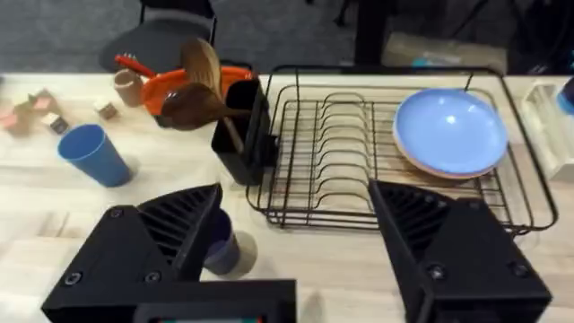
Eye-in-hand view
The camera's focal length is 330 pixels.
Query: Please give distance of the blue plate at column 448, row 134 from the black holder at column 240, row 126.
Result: Around 35.6 centimeters
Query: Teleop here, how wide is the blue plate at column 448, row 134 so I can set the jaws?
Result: Around 17.9 centimeters
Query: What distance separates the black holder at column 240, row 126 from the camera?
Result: Around 54.3 centimeters
